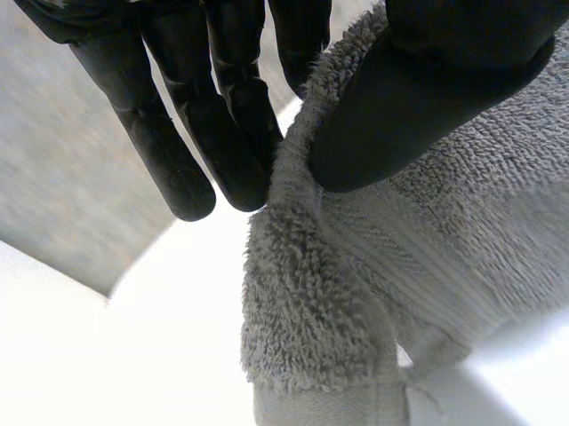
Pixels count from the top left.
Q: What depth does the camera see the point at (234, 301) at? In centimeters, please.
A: 44.8 centimeters
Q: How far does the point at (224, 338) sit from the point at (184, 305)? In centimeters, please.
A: 13.0 centimeters
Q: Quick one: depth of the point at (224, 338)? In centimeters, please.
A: 41.6 centimeters
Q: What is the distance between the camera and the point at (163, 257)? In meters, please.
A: 0.672 meters
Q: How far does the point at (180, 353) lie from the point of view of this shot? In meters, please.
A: 0.453 meters
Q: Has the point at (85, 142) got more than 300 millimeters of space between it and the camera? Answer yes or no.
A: yes
